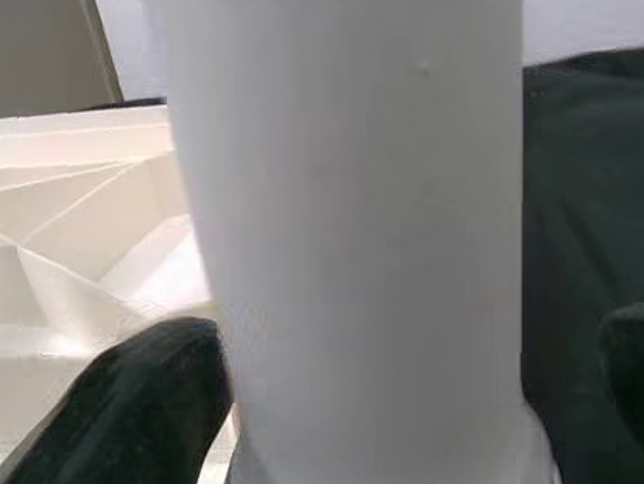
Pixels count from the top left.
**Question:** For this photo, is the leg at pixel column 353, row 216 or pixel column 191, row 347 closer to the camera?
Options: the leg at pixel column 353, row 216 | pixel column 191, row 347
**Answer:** the leg at pixel column 353, row 216

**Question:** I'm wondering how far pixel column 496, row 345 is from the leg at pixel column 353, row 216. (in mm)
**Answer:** 22 mm

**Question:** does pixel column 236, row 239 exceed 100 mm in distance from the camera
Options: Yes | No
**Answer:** No

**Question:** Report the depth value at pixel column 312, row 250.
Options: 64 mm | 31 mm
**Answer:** 64 mm

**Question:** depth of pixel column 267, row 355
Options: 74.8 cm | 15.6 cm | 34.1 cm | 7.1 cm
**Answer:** 7.1 cm

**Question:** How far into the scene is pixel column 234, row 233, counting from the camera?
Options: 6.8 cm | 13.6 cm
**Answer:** 6.8 cm

